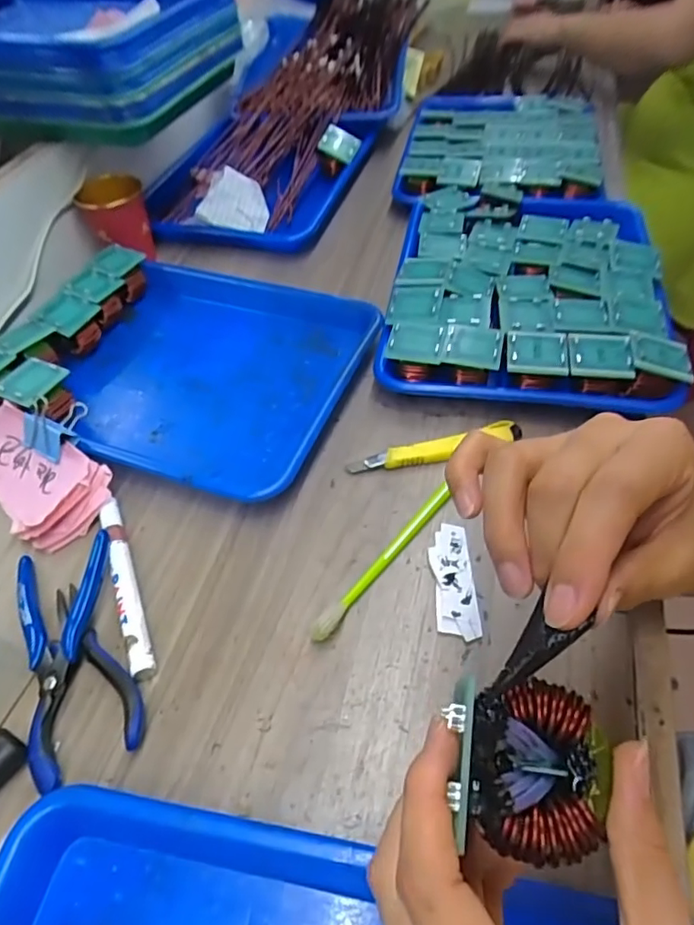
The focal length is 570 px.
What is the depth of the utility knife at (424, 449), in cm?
44.3
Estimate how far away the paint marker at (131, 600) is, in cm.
38.4
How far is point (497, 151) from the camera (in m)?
0.694
